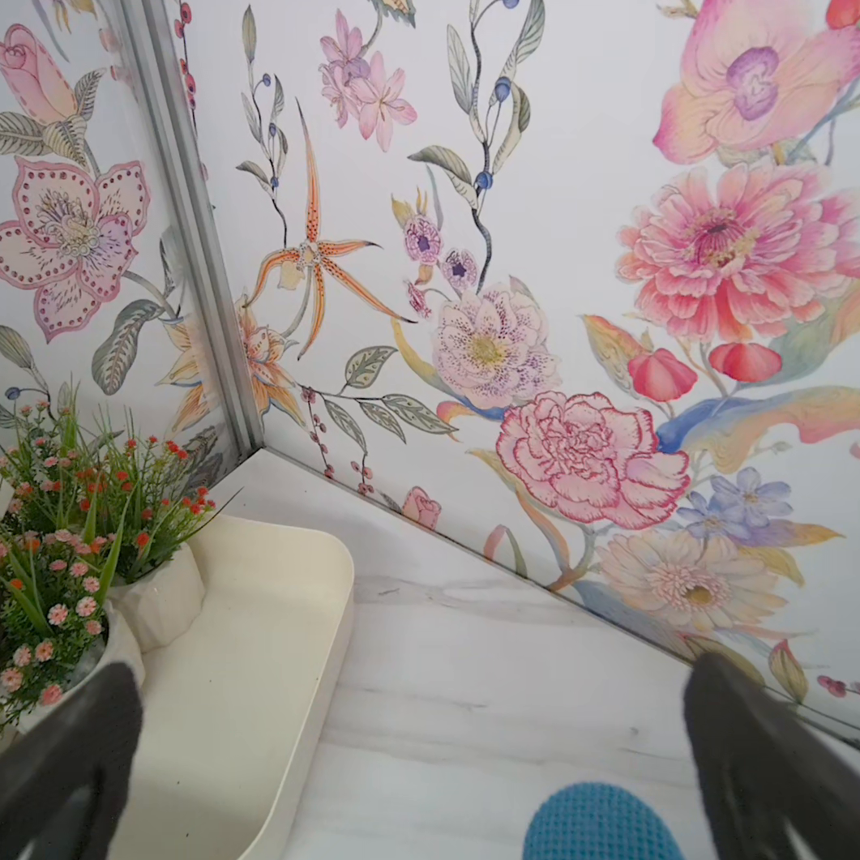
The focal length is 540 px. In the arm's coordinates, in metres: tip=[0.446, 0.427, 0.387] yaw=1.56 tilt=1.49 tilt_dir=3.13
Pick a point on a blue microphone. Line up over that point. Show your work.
Blue microphone: at (602, 850)
Going straight down, the gripper lands: below the image
Error right in the image ≈ 0.044 m
Error up in the image ≈ 0.004 m
Image right, in the arm's axes = (cos(yaw), sin(yaw)) = (cos(1.56), sin(1.56)) = (0.011, 1.000)
Image up, in the arm's axes = (-sin(yaw), cos(yaw)) = (-1.000, 0.011)
Move = error right * image right + error up * image up = 0.044 * (0.011, 1.000) + 0.004 * (-1.000, 0.011) = (-0.004, 0.044) m
Target = tip + move = (0.446, 0.427) + (-0.004, 0.044) = (0.442, 0.471) m
Distance to move = sqrt((-0.004)^2 + 0.044^2) = 0.044 m
Lined up before moving (within 0.02 m)? 0.044 >= 0.02, so no
